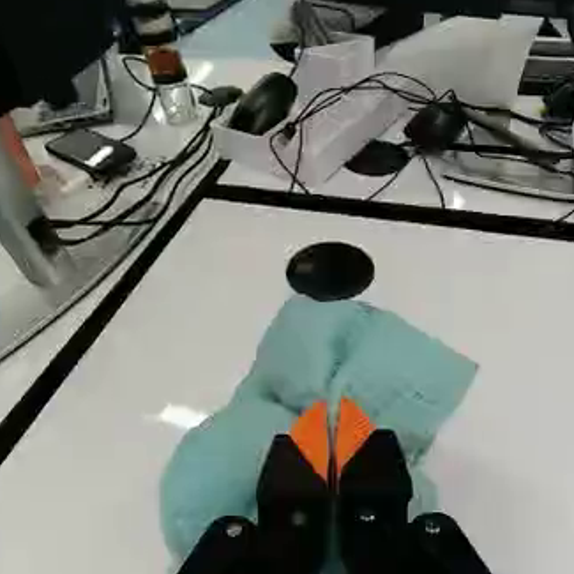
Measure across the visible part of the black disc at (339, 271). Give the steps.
Real span ≈ 8.7 cm
Endpoints: (285, 271), (373, 271)
Span in pixels = 373 - 285 = 88 px
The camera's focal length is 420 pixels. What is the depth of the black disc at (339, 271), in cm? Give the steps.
Depth = focal length · real span / span in pixels = 420 · 8.7 / 88 = 41.5 cm
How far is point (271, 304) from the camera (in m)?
0.391
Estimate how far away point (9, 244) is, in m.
0.427
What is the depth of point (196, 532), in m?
0.175
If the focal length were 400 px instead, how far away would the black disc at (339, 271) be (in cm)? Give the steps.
Depth = focal length · real span / span in pixels = 400 · 8.7 / 88 = 39.5 cm
